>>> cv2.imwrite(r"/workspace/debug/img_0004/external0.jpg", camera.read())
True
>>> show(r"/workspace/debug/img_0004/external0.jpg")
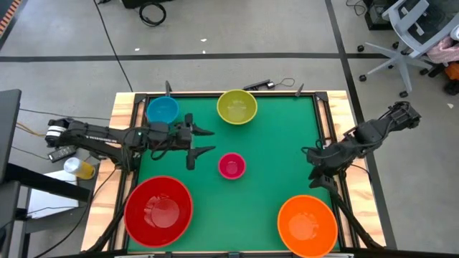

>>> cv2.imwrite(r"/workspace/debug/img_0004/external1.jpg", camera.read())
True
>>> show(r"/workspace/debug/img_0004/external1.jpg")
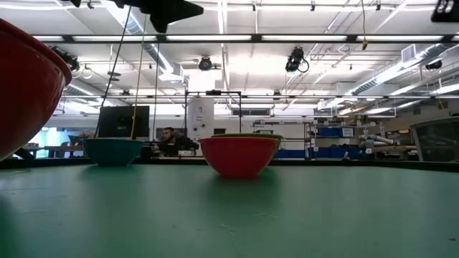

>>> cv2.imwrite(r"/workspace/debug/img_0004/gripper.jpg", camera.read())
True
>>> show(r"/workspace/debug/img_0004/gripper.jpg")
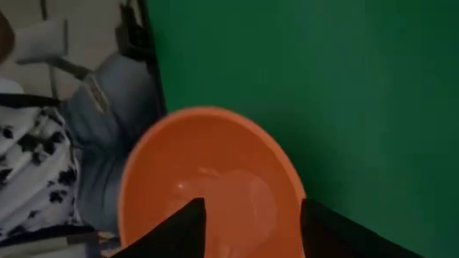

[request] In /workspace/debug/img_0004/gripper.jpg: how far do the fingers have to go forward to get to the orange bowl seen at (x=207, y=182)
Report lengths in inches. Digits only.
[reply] 9
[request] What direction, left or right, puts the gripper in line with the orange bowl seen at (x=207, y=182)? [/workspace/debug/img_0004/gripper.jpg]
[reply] left
